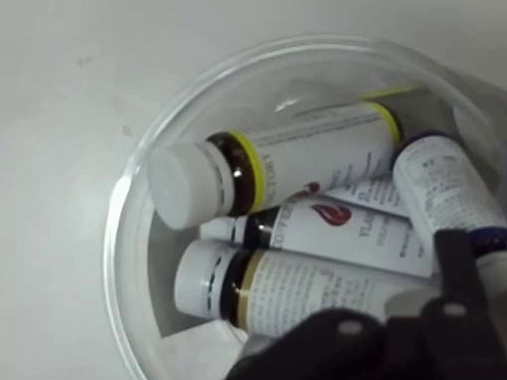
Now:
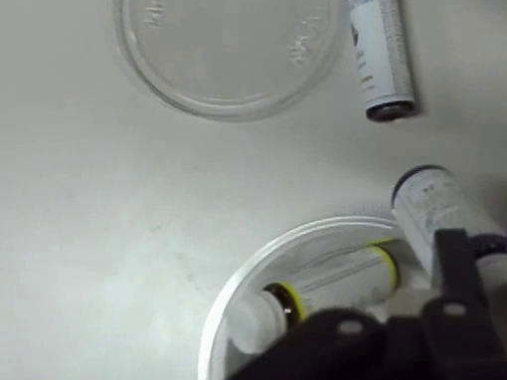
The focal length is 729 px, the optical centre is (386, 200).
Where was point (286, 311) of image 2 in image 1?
[235, 174]
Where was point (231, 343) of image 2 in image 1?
[156, 217]
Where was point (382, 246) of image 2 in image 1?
[380, 101]
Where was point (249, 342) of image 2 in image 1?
[178, 213]
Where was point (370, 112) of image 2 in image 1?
out of view
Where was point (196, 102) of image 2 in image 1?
out of view
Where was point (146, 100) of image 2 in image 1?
out of view
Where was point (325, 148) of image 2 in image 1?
out of view
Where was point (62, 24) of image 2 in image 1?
out of view
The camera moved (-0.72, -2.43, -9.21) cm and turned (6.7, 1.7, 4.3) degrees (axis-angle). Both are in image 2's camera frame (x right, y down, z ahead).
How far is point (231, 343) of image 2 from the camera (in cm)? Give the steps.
Match in image 1: (156, 217)
Lens distortion: small
With the camera's turn undone = (156, 217) rotated by (-6.7, -1.7, -4.3) degrees = (134, 322)
Disparity in x = 134 - 231 = -97 px
Pixels from centre = 134 - 386 = -252 px
Depth = (focal length × move right - pixels from centre × move ahead) / disparity = (729 × (-0.72) - (-252) × (-9.21)) / (-97) = (-524.88 - 2320.92) / (-97) = -2845.8 / (-97) = 29.3 cm
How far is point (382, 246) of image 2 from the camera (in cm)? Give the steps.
Match in image 1: (380, 101)
Lens distortion: small
With the camera's turn undone = (380, 101) rotated by (-6.7, -1.7, -4.3) degrees = (354, 188)
Disparity in y = 188 - 246 = -58 px
Pixels from centre = 188 - 200 = -12 px
Depth = (focal length × move down - pixels from centre × move ahead) / disparity = (729 × (-2.43) - (-12) × (-9.21)) / (-58) = (-1771.47 - 110.52) / (-58) = -1881.99 / (-58) = 32.4 cm
